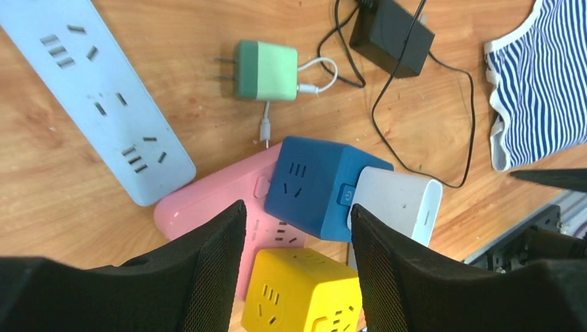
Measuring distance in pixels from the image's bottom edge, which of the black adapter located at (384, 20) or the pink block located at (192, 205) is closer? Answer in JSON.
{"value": "the pink block"}
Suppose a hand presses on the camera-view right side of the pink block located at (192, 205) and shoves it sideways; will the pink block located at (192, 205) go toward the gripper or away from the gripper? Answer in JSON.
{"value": "away from the gripper"}
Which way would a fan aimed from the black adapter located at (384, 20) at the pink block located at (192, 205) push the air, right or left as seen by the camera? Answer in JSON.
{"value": "left"}
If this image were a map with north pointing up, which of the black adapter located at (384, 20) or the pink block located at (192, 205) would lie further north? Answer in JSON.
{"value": "the black adapter"}
